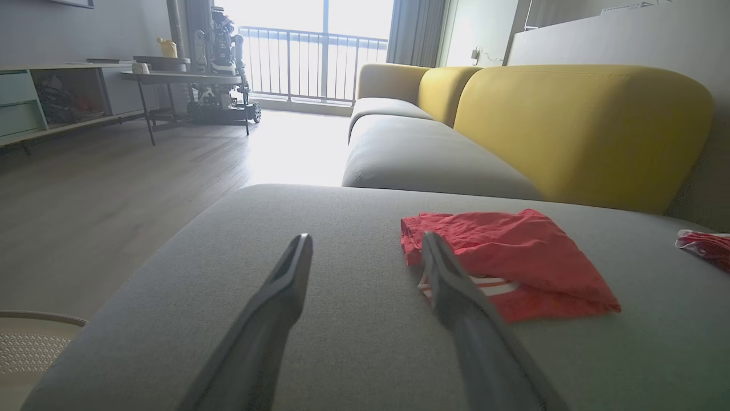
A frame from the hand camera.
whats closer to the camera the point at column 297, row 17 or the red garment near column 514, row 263 the red garment near column 514, row 263
